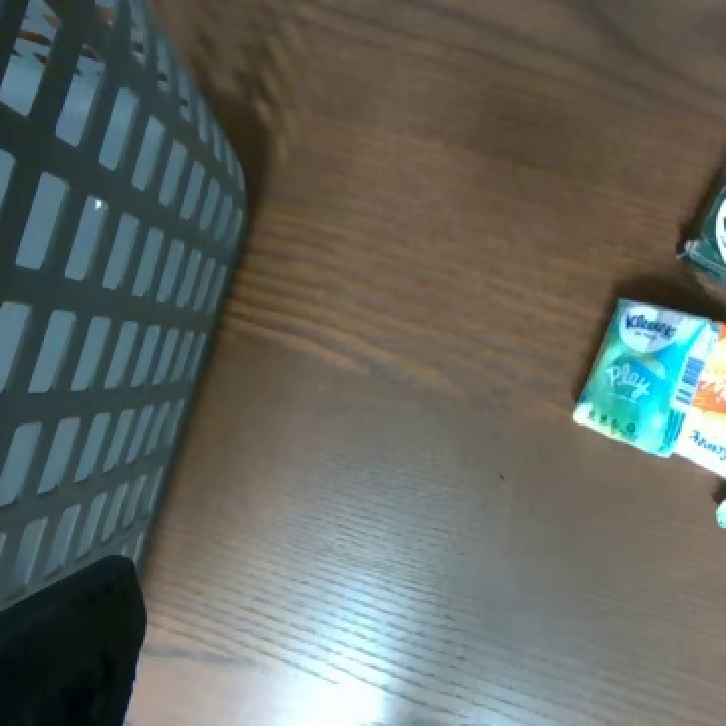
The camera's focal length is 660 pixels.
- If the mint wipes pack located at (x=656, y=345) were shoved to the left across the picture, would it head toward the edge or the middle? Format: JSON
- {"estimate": "the middle"}
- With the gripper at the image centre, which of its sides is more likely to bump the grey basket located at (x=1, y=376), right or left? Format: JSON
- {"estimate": "left"}
